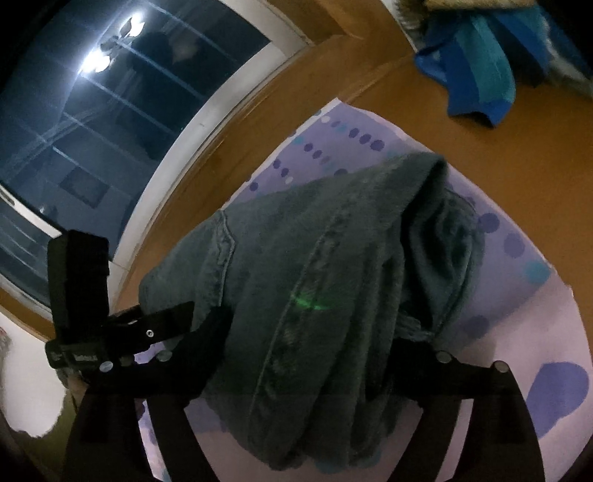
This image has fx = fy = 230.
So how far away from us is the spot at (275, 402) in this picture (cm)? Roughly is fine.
~7 cm
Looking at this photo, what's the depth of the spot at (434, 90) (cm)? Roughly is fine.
~17 cm
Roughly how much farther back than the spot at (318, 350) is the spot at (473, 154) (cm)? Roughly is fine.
~5 cm
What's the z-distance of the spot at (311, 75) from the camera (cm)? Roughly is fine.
~25 cm
